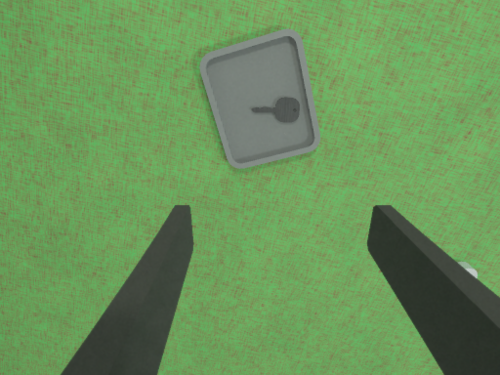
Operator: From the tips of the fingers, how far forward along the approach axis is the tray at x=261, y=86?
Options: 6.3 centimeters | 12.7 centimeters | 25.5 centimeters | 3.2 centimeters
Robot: 25.5 centimeters
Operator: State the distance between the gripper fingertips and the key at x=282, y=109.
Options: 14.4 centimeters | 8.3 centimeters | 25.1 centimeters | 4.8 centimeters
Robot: 25.1 centimeters
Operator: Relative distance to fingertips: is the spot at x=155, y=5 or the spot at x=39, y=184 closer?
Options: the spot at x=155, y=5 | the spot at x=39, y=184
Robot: the spot at x=155, y=5
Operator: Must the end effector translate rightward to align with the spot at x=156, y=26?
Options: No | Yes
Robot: No
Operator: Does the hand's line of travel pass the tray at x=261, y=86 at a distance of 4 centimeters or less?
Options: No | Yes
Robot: Yes
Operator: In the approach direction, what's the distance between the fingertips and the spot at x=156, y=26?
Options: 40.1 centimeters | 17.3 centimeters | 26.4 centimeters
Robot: 26.4 centimeters
